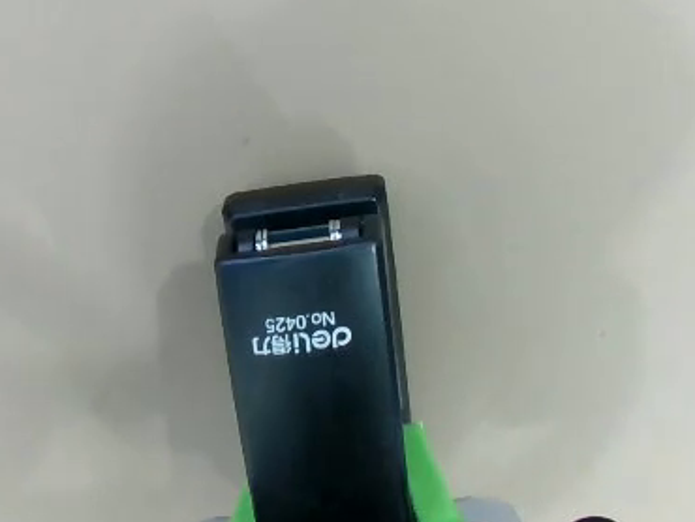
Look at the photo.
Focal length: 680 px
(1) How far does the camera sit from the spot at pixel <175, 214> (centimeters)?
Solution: 14.8 centimeters
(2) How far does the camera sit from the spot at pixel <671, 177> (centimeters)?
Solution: 14.6 centimeters
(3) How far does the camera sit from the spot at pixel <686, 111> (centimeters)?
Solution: 14.0 centimeters
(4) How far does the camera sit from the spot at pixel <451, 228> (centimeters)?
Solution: 15.0 centimeters
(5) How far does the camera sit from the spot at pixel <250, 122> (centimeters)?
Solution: 14.0 centimeters
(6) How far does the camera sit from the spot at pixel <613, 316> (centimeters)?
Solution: 15.9 centimeters
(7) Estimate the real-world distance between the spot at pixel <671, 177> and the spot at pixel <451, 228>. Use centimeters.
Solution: 5.4 centimeters
